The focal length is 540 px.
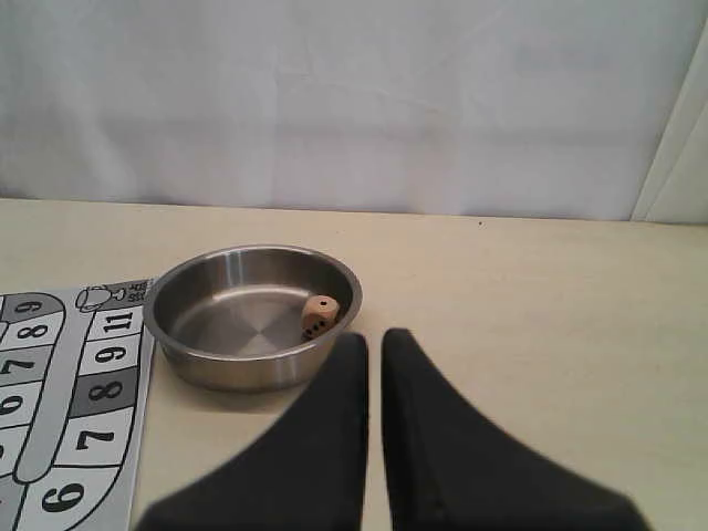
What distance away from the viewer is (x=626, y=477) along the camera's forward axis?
1.176 feet

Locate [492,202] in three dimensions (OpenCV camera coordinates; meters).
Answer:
(0.186, -0.054, 0.723)

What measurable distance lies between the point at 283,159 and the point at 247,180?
59 millimetres

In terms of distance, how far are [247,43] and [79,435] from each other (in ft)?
1.458

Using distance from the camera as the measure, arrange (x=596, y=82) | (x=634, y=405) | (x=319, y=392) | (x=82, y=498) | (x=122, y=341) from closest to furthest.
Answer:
(x=319, y=392)
(x=82, y=498)
(x=634, y=405)
(x=122, y=341)
(x=596, y=82)

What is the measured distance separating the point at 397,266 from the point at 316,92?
23.2 centimetres

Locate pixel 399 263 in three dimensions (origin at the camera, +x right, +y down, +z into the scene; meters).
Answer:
(0.053, 0.023, 0.610)

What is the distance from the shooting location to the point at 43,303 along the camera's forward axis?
1.724 ft

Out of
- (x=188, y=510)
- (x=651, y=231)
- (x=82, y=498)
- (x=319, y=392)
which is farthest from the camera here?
(x=651, y=231)

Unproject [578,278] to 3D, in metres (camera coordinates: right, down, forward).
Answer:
(0.243, 0.037, 0.591)

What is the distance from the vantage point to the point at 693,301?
0.555 m

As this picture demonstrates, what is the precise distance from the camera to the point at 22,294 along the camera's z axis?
53.8cm

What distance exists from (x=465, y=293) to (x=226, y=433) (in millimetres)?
279

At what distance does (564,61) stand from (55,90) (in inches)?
23.78

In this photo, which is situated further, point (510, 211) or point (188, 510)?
point (510, 211)

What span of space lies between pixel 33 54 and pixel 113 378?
43.5cm

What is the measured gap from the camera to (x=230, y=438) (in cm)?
38.2

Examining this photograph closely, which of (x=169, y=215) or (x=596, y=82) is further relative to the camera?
(x=169, y=215)

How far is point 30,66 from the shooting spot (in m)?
0.657

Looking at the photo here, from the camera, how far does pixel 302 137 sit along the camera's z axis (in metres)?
0.689

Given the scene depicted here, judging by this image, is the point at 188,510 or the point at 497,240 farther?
the point at 497,240

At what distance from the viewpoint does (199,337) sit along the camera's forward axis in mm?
479

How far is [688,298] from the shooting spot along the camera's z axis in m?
0.561
